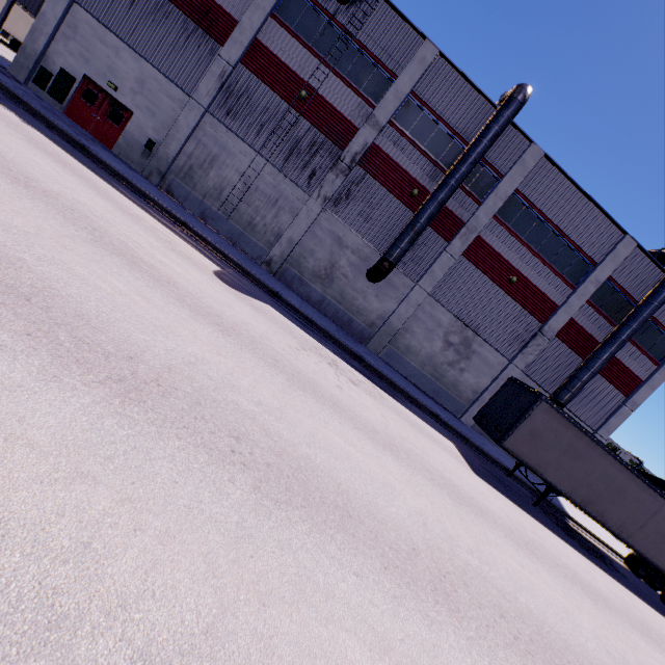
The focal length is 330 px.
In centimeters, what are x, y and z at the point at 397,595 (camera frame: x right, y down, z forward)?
(78, 315, 398)

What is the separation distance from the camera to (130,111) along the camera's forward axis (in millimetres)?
18016

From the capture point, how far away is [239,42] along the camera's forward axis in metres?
17.2

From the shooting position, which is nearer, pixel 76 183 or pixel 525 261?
pixel 76 183

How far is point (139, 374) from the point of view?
4230 mm

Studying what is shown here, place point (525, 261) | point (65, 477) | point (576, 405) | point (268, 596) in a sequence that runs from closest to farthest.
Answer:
1. point (65, 477)
2. point (268, 596)
3. point (525, 261)
4. point (576, 405)

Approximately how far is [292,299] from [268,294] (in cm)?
192

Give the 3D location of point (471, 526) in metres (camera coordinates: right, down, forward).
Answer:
(3.16, 4.41, 7.57)

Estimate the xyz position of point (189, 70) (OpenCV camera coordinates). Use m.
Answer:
(-7.57, -13.91, 17.62)

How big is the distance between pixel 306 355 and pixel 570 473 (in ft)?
42.7

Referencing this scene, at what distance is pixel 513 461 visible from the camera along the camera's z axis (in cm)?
2206

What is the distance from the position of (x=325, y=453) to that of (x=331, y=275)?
15.2 metres

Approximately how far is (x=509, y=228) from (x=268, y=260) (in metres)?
14.4

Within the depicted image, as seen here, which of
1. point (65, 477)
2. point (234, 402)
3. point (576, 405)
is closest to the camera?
point (65, 477)

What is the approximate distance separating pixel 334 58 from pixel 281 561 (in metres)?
22.3

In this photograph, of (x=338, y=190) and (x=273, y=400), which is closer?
(x=273, y=400)

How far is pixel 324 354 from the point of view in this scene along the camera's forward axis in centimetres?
1236

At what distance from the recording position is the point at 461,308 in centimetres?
2055

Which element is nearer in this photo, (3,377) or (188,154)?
(3,377)

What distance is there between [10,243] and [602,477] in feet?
67.1

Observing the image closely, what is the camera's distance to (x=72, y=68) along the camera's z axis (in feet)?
57.3

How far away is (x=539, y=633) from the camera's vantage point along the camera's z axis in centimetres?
553

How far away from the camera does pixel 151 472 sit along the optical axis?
3.14 m
